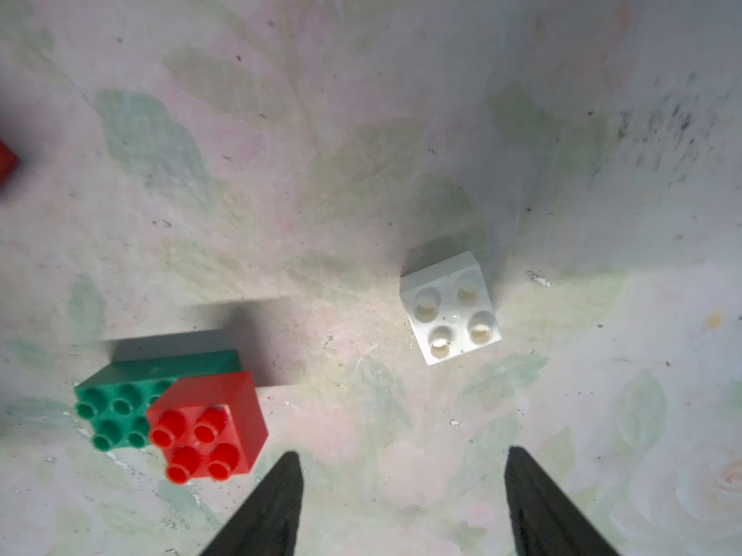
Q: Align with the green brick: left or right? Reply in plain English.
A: For alignment with the green brick, the direction of travel is left.
